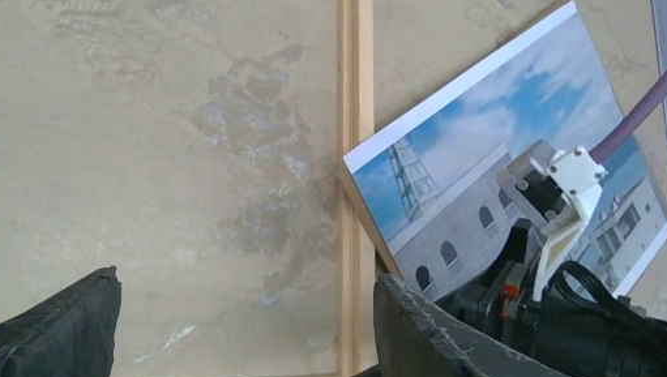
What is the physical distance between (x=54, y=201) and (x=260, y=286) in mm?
149

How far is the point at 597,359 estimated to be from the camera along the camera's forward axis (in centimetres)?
28.1

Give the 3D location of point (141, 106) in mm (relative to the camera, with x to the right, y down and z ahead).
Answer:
(-128, -55, 364)

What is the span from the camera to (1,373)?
0.077 meters

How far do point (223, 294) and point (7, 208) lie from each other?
0.147 m

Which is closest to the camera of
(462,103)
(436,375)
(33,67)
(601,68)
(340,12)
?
(436,375)

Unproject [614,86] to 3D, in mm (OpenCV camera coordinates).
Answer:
(325, -119, 686)

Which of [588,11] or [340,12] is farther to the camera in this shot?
[588,11]

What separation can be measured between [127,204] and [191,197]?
4.4 cm

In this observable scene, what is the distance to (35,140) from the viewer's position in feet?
1.063

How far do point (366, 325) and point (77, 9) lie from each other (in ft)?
0.973

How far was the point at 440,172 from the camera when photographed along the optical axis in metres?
0.492

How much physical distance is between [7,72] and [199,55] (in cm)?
12.7

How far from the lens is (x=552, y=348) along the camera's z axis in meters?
0.286

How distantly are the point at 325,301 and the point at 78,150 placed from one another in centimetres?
20.6

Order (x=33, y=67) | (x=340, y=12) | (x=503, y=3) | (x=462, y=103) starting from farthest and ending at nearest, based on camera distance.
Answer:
(x=503, y=3) → (x=462, y=103) → (x=340, y=12) → (x=33, y=67)

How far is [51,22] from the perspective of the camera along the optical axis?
1.111 ft

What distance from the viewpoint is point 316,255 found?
42.4 centimetres

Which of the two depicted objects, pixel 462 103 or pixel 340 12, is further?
pixel 462 103

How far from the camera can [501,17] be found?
0.591 m

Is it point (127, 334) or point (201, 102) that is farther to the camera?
point (201, 102)

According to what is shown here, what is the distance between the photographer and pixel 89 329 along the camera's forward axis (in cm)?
11.4

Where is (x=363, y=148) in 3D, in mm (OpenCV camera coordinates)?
(22, -31, 436)
